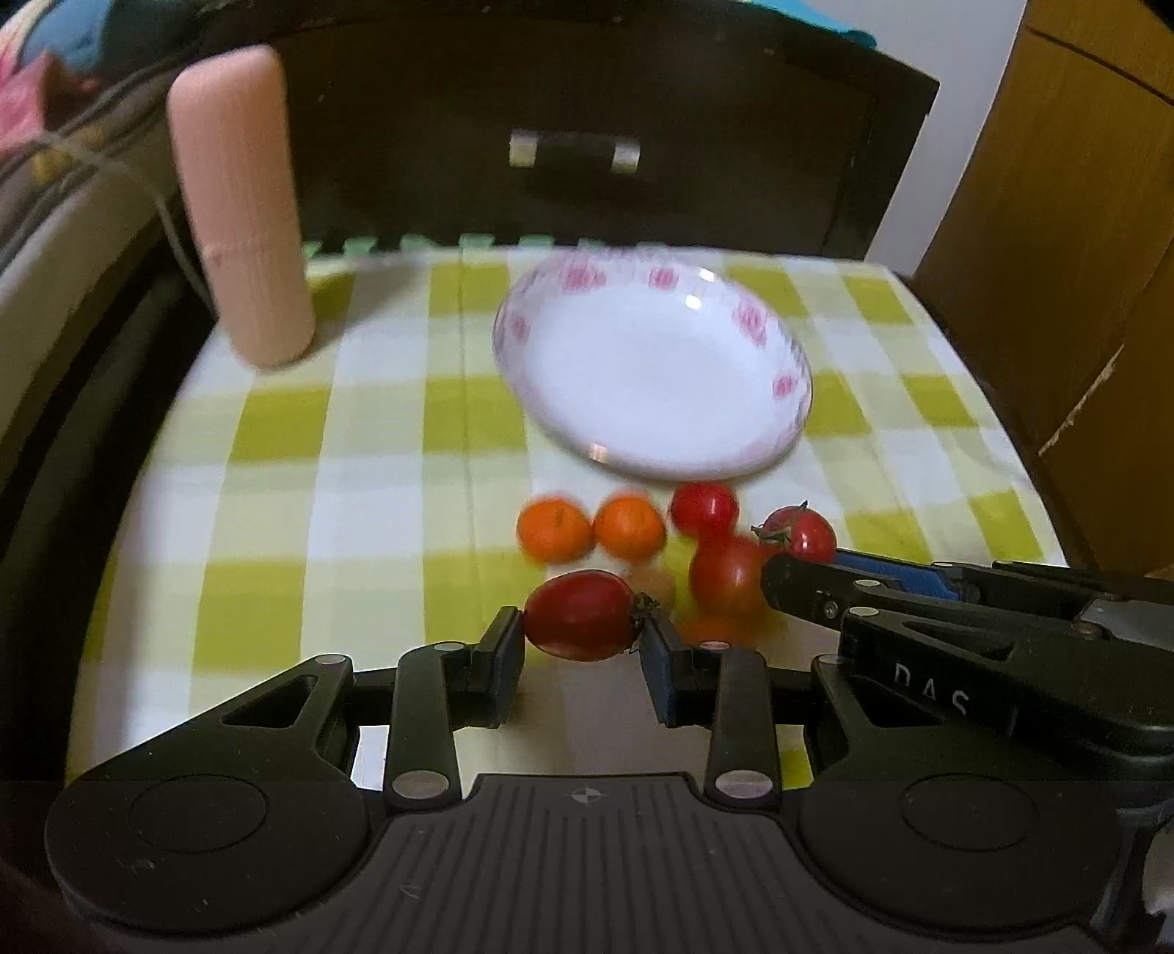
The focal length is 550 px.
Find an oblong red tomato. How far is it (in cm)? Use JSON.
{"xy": [580, 615], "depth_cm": 14.3}
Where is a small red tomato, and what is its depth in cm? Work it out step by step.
Position in the image: (703, 508)
Opposite edges: (671, 518), (737, 501)
Size in pixels = sqrt((737 - 671)^2 + (518 - 501)^2) = 68 px
Physical size ≈ 3.2 cm
Distance from the camera = focal length * physical size / size in pixels = 550 * 3.2 / 68 = 25.9 cm
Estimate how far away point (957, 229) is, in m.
0.719
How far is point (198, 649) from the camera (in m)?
0.191
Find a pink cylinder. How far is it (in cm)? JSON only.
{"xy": [238, 206], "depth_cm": 19.4}
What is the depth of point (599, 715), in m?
0.210
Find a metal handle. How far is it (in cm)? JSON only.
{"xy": [575, 144], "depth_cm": 31.5}
